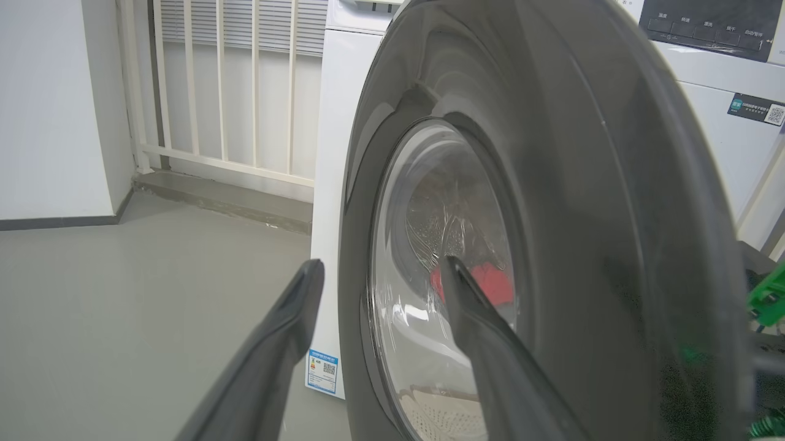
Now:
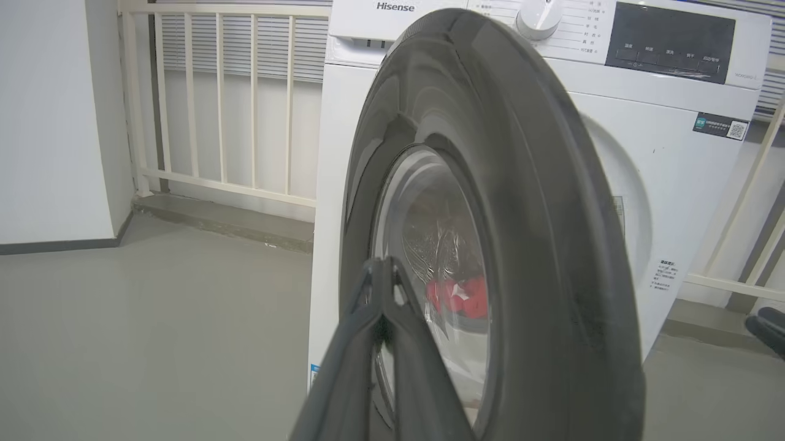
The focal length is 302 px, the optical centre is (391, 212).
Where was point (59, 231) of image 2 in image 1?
[58, 207]
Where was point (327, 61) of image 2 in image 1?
[329, 27]
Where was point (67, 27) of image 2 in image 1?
out of view
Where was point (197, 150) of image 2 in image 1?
[197, 127]
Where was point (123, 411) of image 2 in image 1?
[119, 390]
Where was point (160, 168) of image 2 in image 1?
[161, 144]
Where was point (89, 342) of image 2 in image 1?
[86, 319]
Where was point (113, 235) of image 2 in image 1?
[112, 212]
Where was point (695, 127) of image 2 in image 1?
[730, 110]
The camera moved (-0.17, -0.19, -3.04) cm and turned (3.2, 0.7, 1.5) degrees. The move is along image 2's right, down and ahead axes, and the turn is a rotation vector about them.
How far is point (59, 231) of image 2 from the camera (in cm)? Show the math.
Same point in image 1: (58, 207)
Lens distortion: too large to triangulate
Depth ~ 118.1 cm
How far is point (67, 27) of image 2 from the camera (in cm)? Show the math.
Same point in image 1: out of view, so can't triangulate
Depth ~ 99.7 cm
